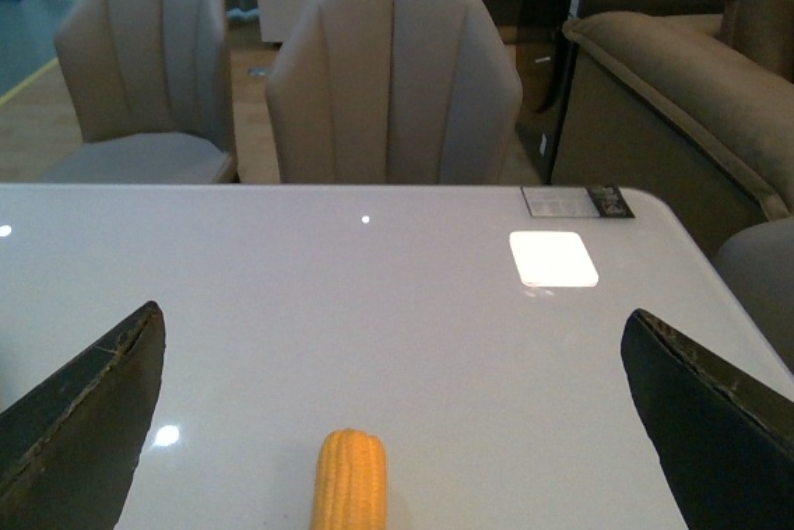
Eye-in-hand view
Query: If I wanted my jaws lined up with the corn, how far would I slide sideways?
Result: left: 0.5 cm
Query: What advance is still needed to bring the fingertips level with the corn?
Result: 16.0 cm
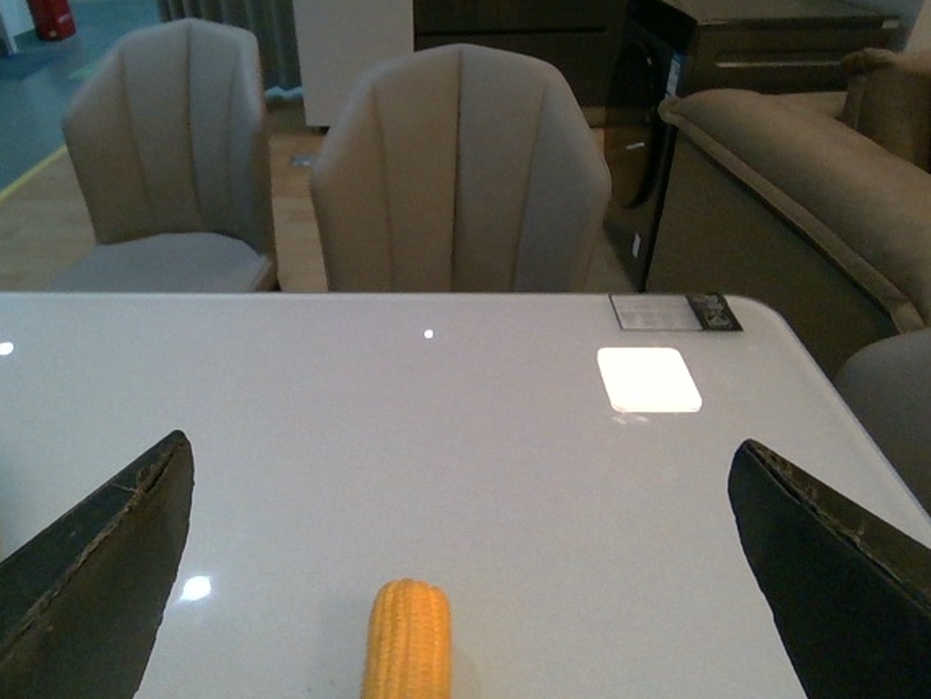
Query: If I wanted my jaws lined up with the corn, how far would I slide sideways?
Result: left: 0.7 cm
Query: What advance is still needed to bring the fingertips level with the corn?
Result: 15.2 cm
